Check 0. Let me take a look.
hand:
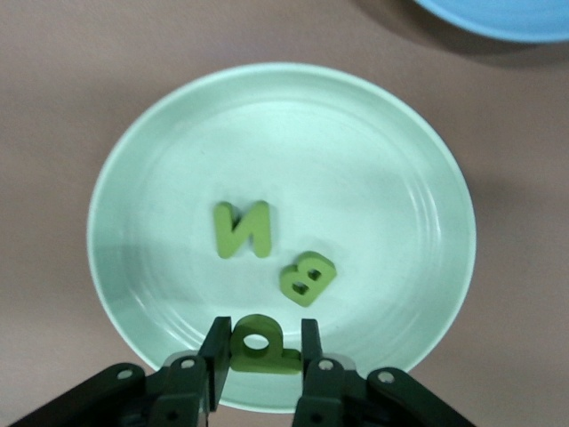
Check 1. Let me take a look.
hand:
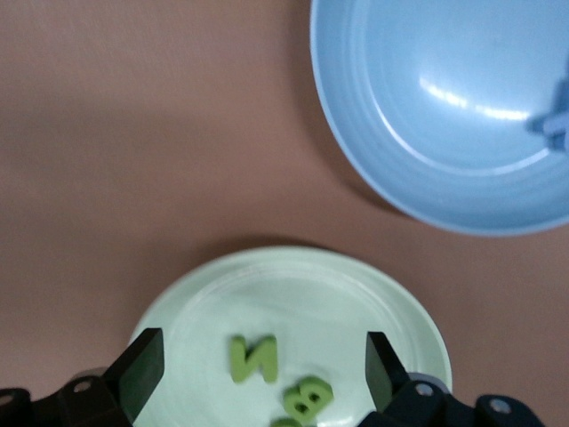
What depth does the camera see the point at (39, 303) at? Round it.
~9 in.
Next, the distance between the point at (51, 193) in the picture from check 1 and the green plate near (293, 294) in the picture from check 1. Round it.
~6 in.
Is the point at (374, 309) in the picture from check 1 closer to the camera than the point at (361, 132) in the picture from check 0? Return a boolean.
False
